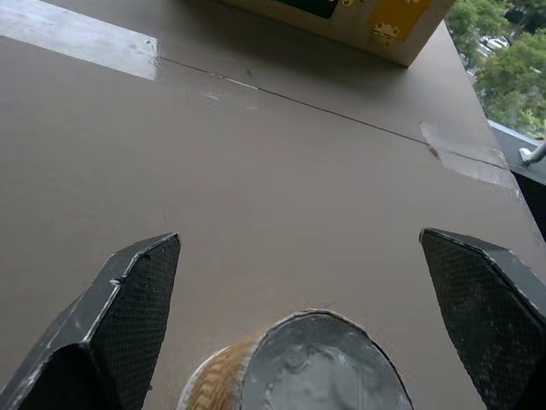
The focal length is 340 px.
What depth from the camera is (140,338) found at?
0.236 feet

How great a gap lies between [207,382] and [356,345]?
0.059 m

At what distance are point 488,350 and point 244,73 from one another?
0.280m

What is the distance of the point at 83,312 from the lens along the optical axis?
0.200ft

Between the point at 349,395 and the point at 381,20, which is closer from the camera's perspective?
the point at 349,395

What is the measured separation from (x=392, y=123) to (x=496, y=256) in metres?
0.290

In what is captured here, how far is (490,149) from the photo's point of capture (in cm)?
36.6

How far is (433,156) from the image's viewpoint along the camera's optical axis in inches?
12.74

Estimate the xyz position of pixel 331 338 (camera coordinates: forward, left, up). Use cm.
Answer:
(11.5, -2.1, -4.6)

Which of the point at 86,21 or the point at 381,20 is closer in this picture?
the point at 86,21

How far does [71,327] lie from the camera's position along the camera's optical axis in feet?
0.192

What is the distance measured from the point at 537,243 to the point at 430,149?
124 millimetres

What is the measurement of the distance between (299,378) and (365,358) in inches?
1.04

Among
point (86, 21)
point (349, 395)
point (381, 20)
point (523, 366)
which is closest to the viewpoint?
point (523, 366)

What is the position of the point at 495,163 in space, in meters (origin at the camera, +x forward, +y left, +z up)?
(0.352, -0.239, 0.045)

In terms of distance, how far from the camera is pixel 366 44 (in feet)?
1.252

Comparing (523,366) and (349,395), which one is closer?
(523,366)

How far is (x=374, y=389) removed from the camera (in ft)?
0.368

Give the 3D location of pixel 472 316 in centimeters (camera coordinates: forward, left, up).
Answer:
(7.7, -4.7, -2.5)

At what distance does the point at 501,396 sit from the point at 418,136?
309 millimetres

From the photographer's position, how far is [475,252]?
0.250 ft

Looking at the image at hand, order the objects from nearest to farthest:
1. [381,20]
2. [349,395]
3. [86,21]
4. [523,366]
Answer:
[523,366]
[349,395]
[86,21]
[381,20]

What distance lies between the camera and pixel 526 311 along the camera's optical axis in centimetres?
6.1
